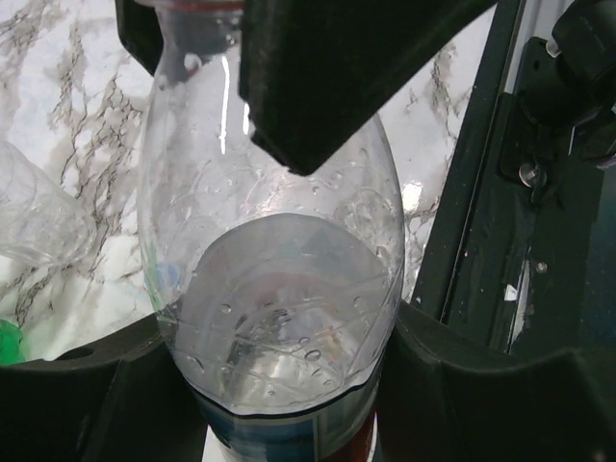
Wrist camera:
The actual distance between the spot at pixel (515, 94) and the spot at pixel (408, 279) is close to 10.2 inches.
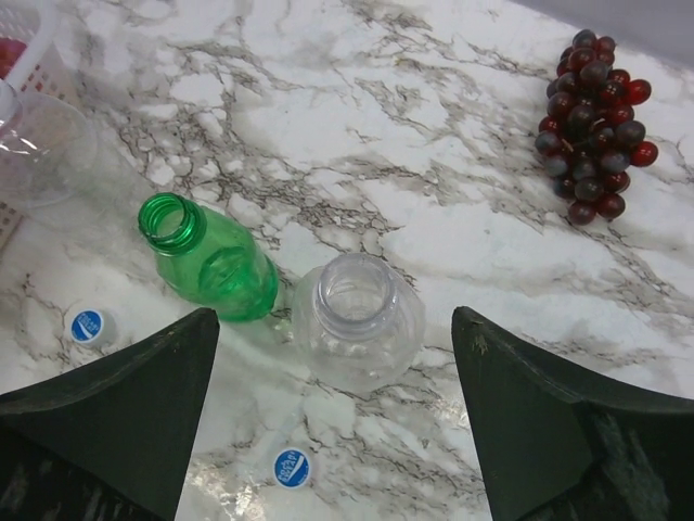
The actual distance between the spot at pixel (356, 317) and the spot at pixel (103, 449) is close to 3.4 inches.
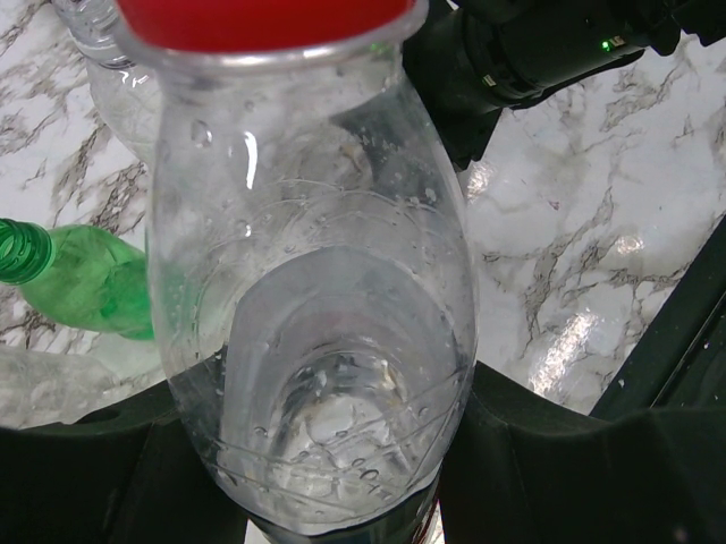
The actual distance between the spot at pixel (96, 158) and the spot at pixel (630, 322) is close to 18.4 inches.
